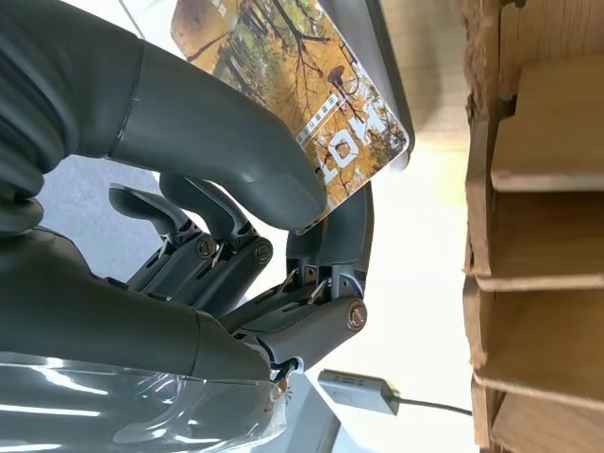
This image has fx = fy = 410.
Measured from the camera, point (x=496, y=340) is 10.3 cm away.
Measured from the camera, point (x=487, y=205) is 8.8 cm away.
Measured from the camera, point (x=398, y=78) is 17.4 cm away.
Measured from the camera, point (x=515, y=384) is 9.4 cm away.
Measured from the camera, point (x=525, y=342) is 10.1 cm away.
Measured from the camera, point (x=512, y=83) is 11.3 cm away.
